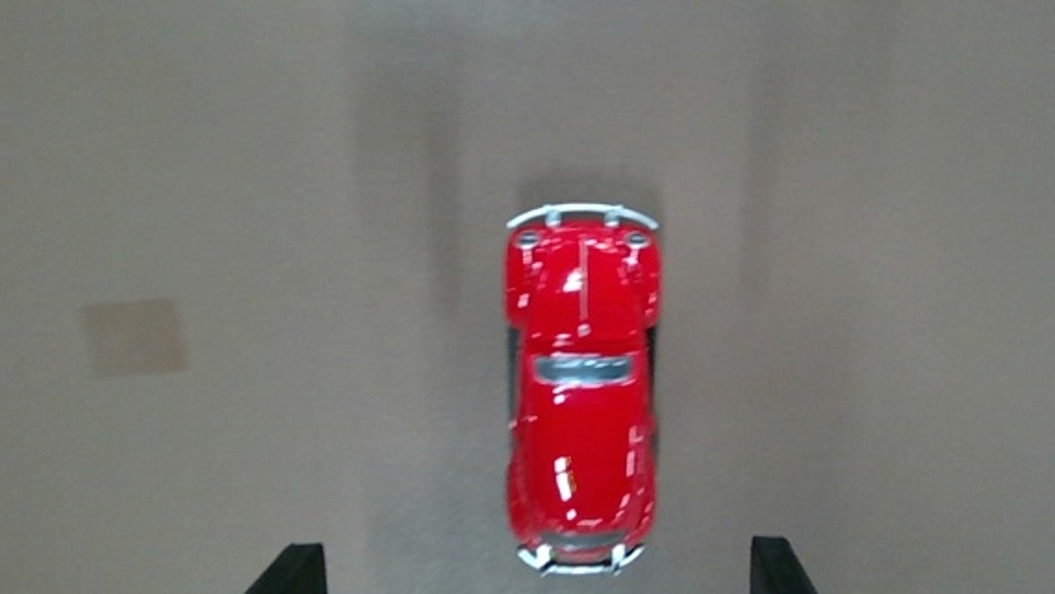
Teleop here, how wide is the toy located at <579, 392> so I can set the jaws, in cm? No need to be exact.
Roughly 4 centimetres.
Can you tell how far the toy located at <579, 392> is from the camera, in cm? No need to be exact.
Roughly 19 centimetres.
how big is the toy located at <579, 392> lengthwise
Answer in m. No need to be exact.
Roughly 0.11 metres.
